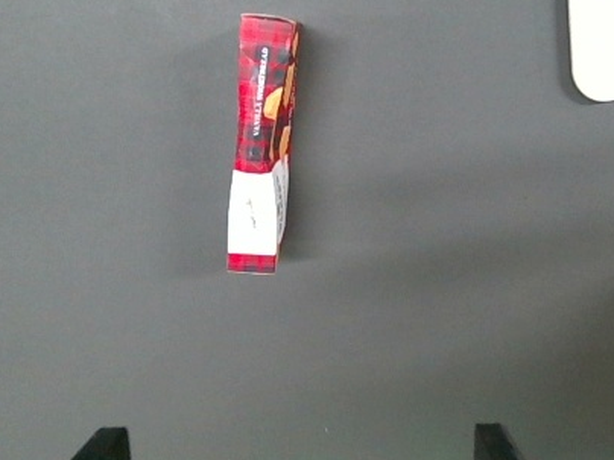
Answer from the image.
Looking at this photo, would you say the point at (169,349) is nearer to the camera than the spot @ (263,140)?
no
Can you tell me which is farther away, the point at (38,371) or the point at (578,15)? Reply in plain English.
Probably the point at (38,371).
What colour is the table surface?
The table surface is grey.
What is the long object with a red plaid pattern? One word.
Box
how far apart the point at (38,371) and the spot @ (263,140)
Give it in cm. Reply in plain English.
Approximately 38.9 cm.
how far away is the point at (155,272) from the camera in this shot
Give it in cm. Reply in plain English.
Maybe 62.1 cm.
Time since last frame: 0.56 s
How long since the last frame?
It has been 0.56 s since the last frame.
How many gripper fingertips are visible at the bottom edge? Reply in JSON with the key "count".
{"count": 2}
